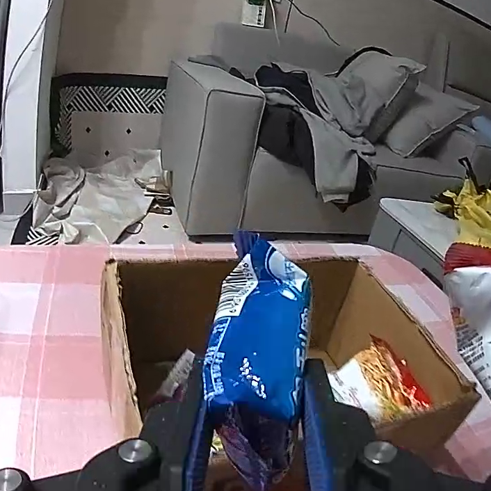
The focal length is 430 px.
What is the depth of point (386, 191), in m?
2.12
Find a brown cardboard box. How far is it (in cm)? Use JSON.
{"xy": [160, 307], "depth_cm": 45.1}
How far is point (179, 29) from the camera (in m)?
2.45
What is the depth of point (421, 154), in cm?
252.7
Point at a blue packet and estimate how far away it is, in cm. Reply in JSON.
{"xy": [261, 326], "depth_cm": 13.0}
